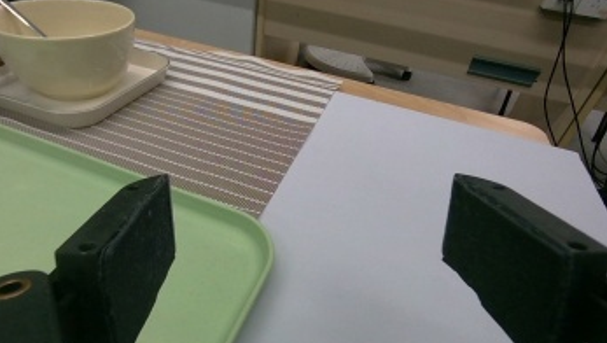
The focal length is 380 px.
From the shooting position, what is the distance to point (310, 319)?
197mm

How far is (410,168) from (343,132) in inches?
2.82

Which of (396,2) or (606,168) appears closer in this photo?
(396,2)

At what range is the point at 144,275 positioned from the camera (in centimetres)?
7.8

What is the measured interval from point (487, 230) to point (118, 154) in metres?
0.269

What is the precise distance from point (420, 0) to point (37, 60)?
4.053 ft

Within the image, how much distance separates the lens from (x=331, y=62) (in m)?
1.884

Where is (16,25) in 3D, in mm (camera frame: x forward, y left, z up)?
(327, 262, 133)

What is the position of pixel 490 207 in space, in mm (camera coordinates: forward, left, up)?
(86, -41, -8)

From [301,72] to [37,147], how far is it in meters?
0.306

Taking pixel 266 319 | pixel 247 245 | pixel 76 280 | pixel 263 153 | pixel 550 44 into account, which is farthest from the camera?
pixel 550 44

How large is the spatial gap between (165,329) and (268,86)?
29.8cm

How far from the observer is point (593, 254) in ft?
0.219

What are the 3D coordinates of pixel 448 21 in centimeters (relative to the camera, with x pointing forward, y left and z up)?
(127.8, -47.3, 49.0)

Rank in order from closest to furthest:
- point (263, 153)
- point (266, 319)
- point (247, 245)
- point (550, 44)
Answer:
point (266, 319) < point (247, 245) < point (263, 153) < point (550, 44)

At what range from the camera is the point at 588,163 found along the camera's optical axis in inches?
56.84

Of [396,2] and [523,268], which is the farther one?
[396,2]

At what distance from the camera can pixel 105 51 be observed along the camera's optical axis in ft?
1.001

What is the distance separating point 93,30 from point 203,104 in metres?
0.138

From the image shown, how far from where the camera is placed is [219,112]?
0.356m

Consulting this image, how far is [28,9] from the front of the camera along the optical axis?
34.0 centimetres

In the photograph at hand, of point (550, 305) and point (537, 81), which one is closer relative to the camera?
point (550, 305)

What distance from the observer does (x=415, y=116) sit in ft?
1.345
